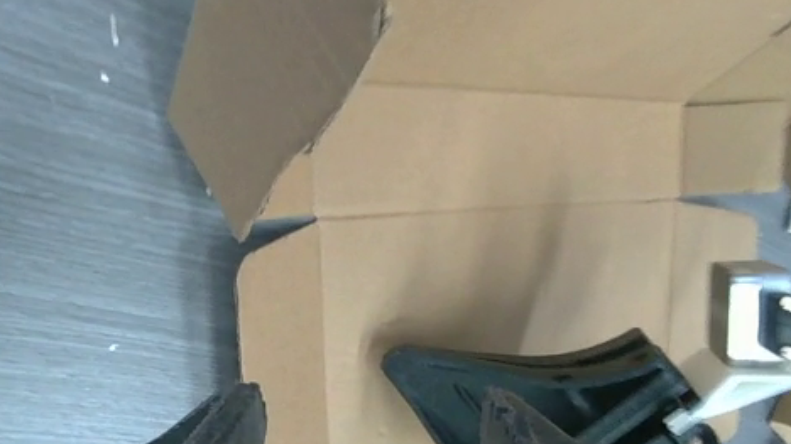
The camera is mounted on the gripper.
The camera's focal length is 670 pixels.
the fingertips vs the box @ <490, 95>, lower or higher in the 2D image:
lower
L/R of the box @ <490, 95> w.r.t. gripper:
right
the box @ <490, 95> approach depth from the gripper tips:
22 centimetres
